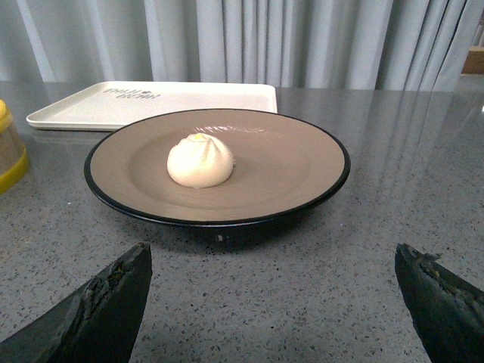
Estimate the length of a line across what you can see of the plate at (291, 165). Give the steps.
Real span: about 20.9 cm
Edges: (85, 167), (349, 167)
Span in pixels = 349 - 85 = 264 px
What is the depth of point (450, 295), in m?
0.076
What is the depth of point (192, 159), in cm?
24.7
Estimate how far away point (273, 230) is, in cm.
24.8
